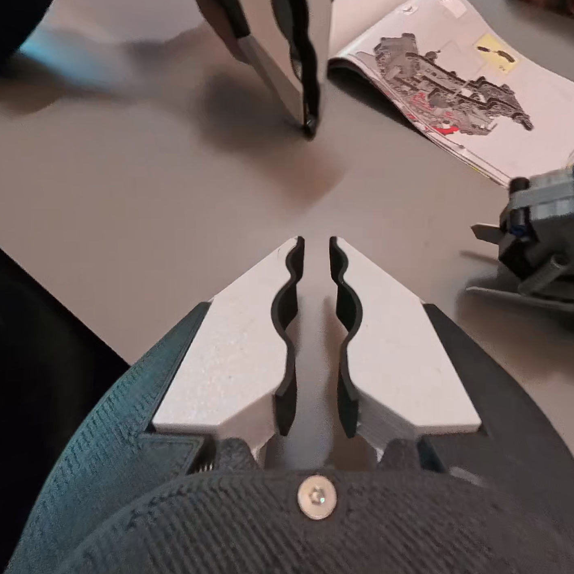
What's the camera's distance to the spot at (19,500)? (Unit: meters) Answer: 0.159 metres
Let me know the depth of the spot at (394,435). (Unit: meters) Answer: 0.066 metres
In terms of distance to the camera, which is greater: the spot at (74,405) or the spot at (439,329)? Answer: the spot at (74,405)
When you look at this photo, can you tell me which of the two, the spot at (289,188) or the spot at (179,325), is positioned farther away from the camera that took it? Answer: the spot at (289,188)
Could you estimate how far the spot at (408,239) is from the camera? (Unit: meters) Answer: 0.192 metres
